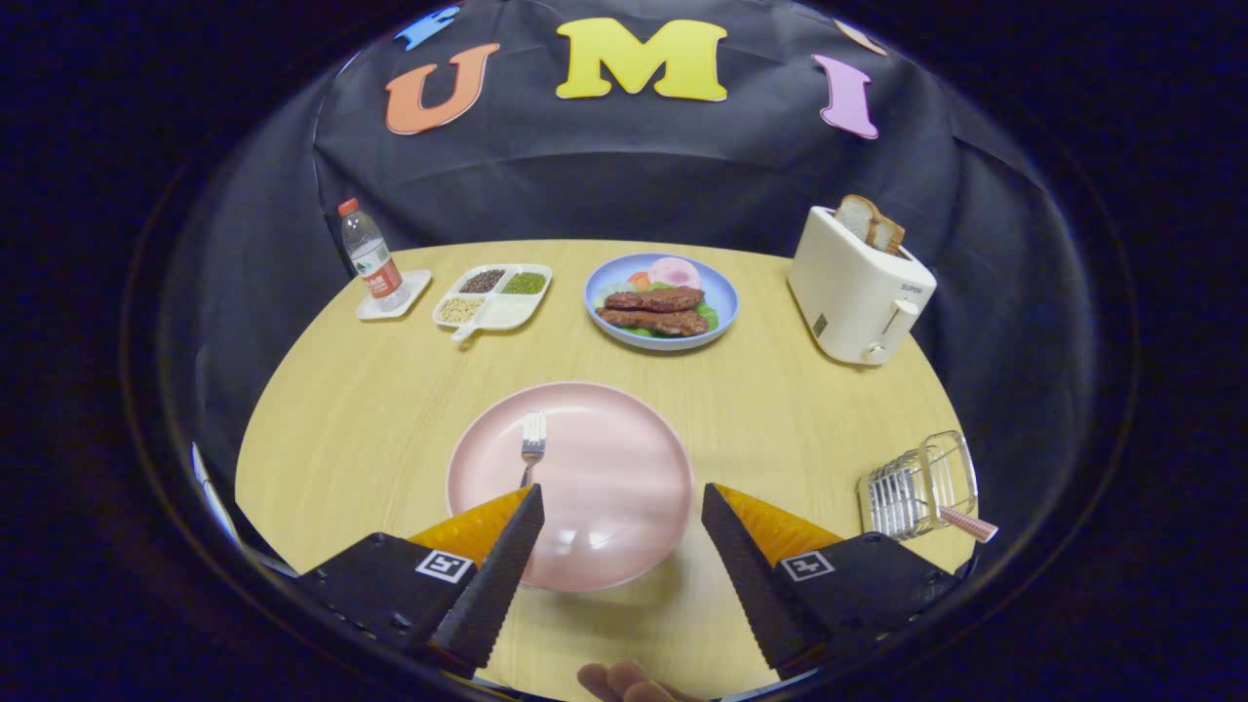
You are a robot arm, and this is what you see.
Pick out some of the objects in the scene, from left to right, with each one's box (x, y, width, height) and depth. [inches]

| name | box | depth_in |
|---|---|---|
| white divided dish | [356, 269, 76, 52] | 17.6 |
| white divided dish | [432, 263, 121, 78] | 15.5 |
| pink plate | [447, 382, 246, 210] | 9.7 |
| silver fork | [520, 411, 26, 77] | 10.5 |
| blue bowl | [584, 253, 155, 98] | 17.0 |
| grilled meat | [597, 308, 112, 28] | 13.8 |
| grilled meat | [604, 286, 100, 26] | 14.9 |
| white toaster | [788, 207, 148, 158] | 11.4 |
| bread slice | [835, 194, 45, 48] | 11.7 |

